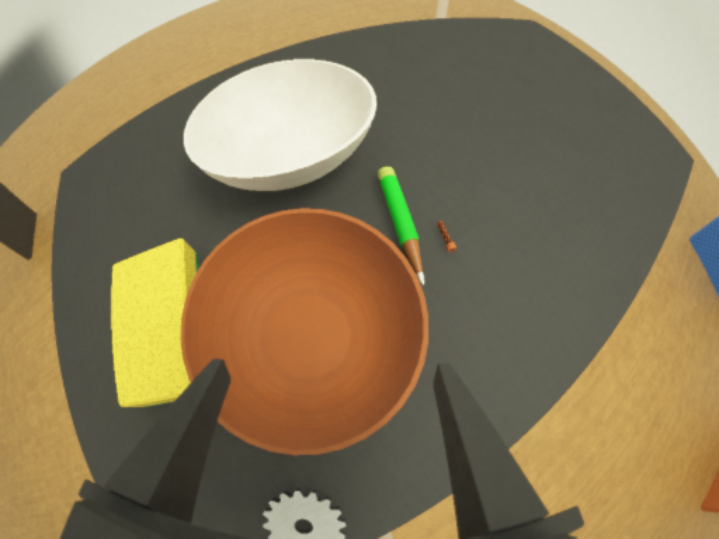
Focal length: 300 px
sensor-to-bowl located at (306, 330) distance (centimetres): 19.8
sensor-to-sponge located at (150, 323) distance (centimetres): 17.0
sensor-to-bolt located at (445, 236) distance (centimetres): 22.6
